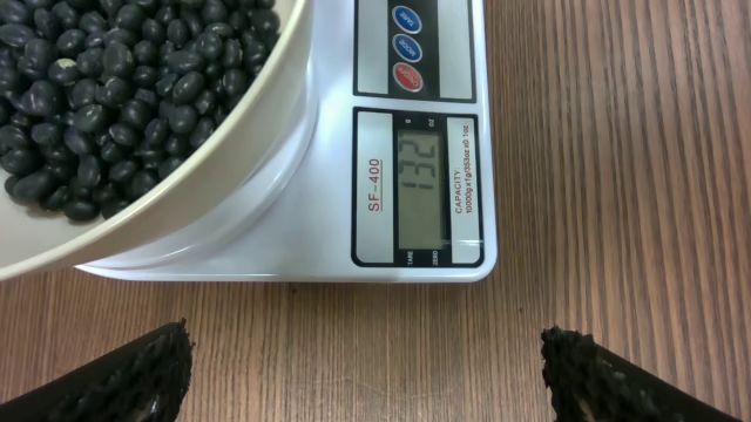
To touch the display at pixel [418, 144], the robot must shift its gripper 1.9 centimetres to the right, 2.6 centimetres up and 9.0 centimetres forward.
Measured left/right from the fingertips, the round glossy white bowl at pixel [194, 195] sits 3.8 centimetres to the left.
Measured left/right from the fingertips, the scale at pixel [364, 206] sits 0.4 centimetres to the left.
Measured in the wrist cam image, the scale's vertical distance from the end effector's aim line is 0.5 centimetres up.
